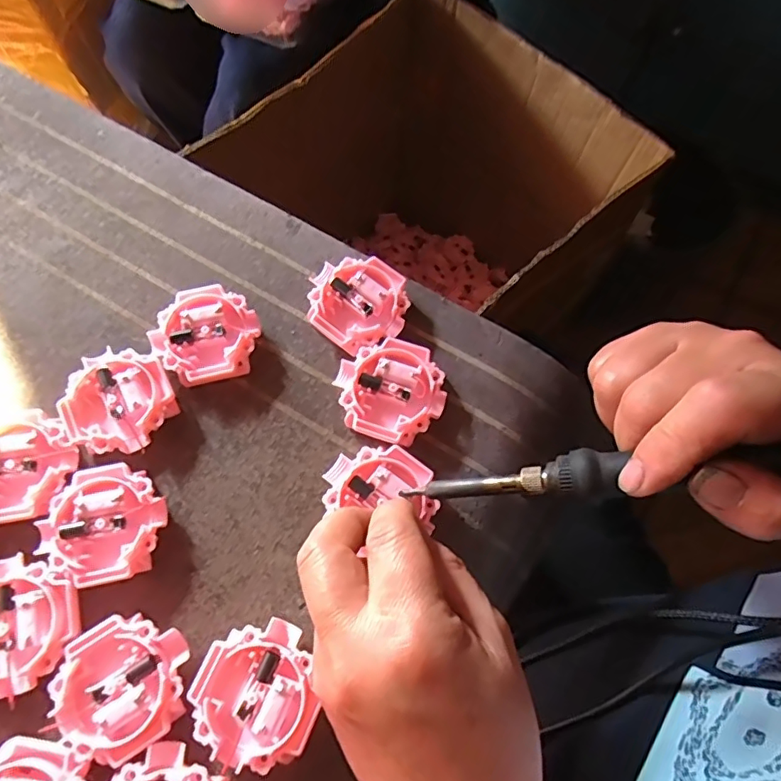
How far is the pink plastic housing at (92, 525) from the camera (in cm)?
25.2
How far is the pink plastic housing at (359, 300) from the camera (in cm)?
29.4
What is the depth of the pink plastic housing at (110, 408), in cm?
27.2
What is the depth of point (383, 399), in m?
0.270
